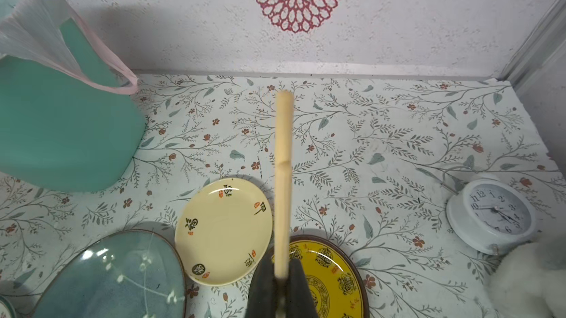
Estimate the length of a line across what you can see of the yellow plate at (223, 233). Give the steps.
Actual size ≈ 15.1 cm
Edges: (206, 186), (242, 277)
Apparent size = sqrt((242 - 206)^2 + (277 - 186)^2) = 98 px
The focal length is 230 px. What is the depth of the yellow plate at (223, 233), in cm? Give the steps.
Depth = focal length * actual size / apparent size = 230 * 15.1 / 98 = 35.4 cm
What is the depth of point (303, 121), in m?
0.479
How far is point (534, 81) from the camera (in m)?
0.438
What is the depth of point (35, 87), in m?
0.286
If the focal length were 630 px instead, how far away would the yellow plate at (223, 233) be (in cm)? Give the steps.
Depth = focal length * actual size / apparent size = 630 * 15.1 / 98 = 97.1 cm
